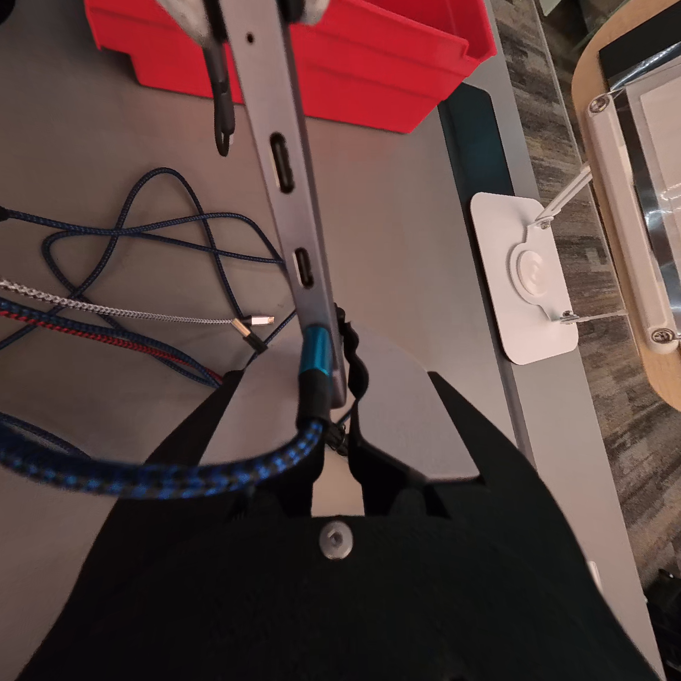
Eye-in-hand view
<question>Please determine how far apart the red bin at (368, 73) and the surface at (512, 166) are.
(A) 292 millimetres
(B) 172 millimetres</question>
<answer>(A) 292 millimetres</answer>
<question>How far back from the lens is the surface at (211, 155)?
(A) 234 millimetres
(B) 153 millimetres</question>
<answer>(A) 234 millimetres</answer>
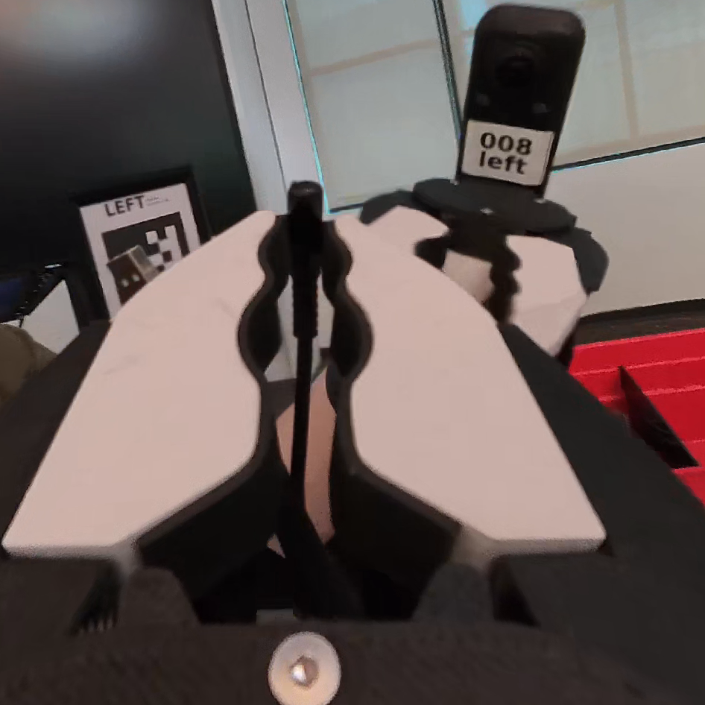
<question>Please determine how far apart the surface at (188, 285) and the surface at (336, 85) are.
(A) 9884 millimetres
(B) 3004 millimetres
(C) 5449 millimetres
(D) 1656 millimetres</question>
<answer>(B) 3004 millimetres</answer>
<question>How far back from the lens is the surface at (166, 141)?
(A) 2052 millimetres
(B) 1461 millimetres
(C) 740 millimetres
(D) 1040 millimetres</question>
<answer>(B) 1461 millimetres</answer>
